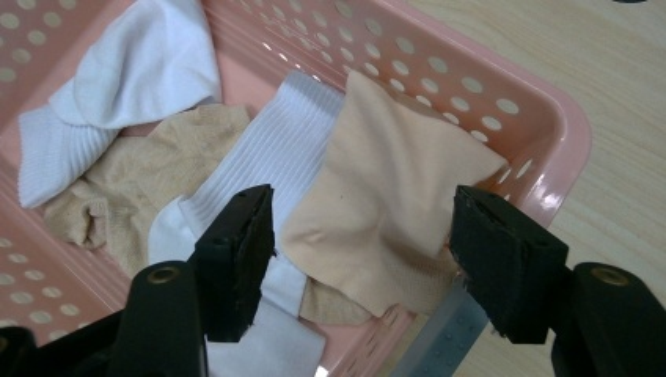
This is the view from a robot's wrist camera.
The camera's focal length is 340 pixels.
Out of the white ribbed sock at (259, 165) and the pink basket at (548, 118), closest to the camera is the pink basket.
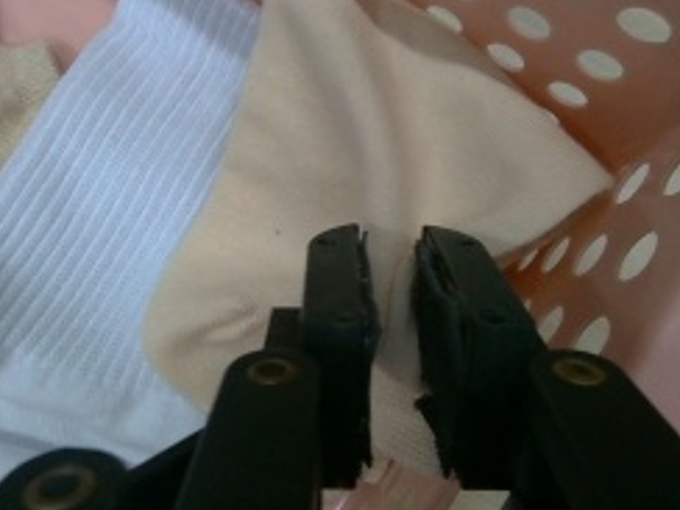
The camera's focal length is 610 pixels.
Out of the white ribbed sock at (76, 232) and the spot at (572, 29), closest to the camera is the spot at (572, 29).
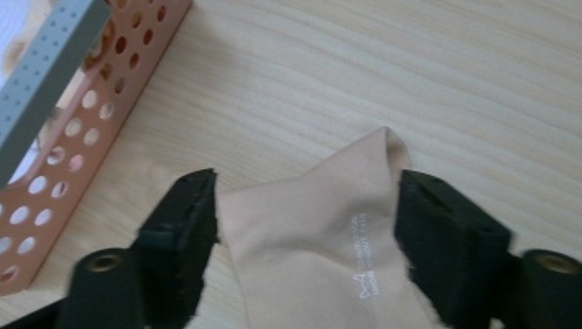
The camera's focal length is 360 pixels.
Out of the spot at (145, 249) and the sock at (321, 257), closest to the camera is the spot at (145, 249).
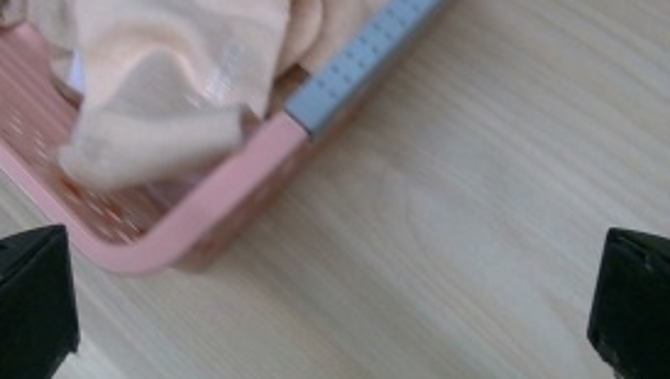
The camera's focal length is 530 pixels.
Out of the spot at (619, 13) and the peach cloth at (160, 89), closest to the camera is the peach cloth at (160, 89).
